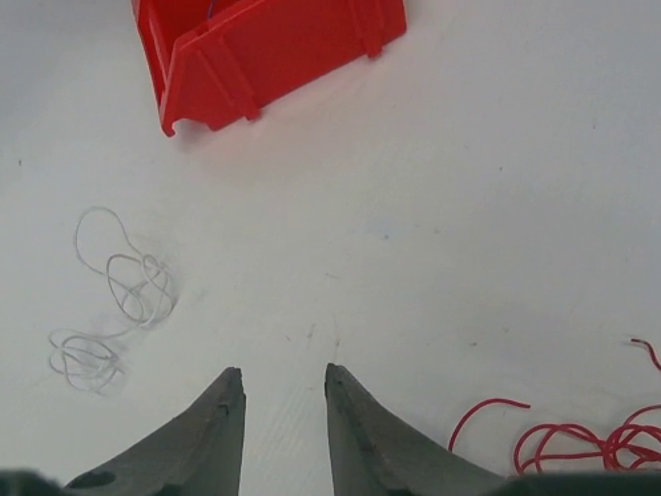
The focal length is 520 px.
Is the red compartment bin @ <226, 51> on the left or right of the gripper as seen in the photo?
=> left
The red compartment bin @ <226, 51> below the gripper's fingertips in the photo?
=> no
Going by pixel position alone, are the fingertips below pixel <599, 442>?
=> no
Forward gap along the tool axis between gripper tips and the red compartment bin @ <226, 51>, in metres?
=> approximately 0.225 m
